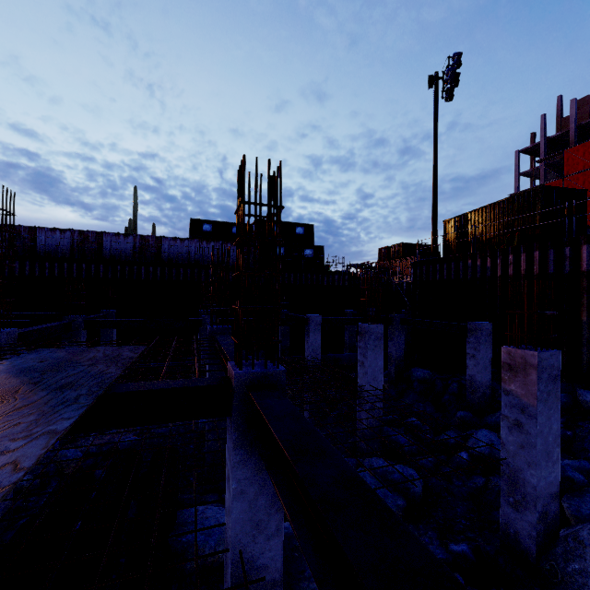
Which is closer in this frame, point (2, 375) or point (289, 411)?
point (289, 411)

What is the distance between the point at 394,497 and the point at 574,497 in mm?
3632

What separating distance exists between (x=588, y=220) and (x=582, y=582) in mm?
52568

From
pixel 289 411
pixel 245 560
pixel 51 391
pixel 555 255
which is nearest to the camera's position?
pixel 289 411

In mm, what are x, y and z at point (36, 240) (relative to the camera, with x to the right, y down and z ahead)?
(-18093, -3838, 20641)

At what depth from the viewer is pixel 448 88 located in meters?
17.9

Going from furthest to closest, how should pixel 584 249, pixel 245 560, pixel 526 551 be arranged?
pixel 584 249
pixel 526 551
pixel 245 560

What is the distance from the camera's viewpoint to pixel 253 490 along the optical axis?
3334mm

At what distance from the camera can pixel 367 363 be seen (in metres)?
9.64

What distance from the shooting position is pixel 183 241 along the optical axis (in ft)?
78.2

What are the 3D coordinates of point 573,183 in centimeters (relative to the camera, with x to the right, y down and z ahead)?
(3953, -1575, 4181)

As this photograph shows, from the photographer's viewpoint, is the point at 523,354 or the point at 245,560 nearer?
the point at 245,560

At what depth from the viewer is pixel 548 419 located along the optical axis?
5.01 metres

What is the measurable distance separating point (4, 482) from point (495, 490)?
936cm

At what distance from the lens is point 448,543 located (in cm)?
580

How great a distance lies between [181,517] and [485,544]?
592cm

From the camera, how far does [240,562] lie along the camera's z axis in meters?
3.28

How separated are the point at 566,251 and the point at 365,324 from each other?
26.4 ft

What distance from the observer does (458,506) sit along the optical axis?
7.10 metres

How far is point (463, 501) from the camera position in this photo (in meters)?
7.23

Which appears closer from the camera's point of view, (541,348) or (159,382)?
(159,382)

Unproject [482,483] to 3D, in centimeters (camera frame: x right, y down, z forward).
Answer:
(485, 488, 763)

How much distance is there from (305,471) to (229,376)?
2161 millimetres
